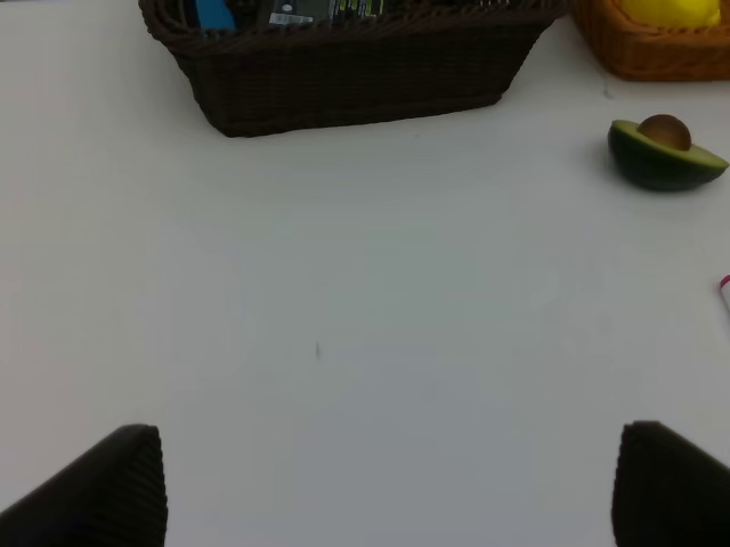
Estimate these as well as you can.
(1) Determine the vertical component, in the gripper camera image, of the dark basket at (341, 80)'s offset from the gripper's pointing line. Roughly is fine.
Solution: Up: 1 cm
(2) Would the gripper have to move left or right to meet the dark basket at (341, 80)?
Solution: Left
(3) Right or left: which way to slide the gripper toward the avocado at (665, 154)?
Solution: Right
